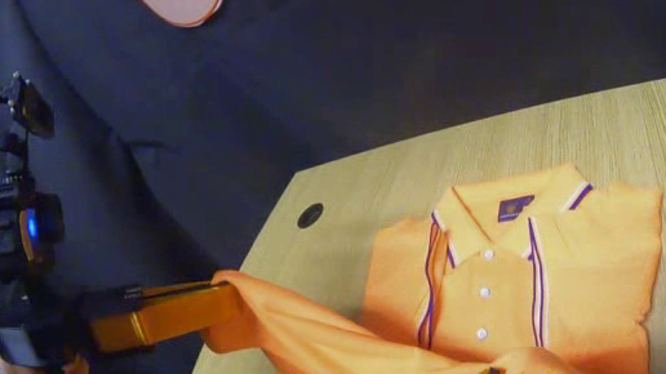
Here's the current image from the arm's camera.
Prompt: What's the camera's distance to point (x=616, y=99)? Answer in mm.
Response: Roughly 403 mm

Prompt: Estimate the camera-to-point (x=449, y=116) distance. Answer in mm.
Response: Roughly 578 mm

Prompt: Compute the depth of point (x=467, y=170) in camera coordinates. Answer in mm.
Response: Roughly 488 mm

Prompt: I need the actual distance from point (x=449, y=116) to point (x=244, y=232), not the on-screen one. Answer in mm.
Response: Roughly 564 mm

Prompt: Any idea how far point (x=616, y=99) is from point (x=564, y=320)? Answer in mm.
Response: Roughly 331 mm

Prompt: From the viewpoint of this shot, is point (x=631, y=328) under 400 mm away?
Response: Yes

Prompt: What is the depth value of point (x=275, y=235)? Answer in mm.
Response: Roughly 699 mm

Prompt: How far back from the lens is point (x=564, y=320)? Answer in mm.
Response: Roughly 252 mm

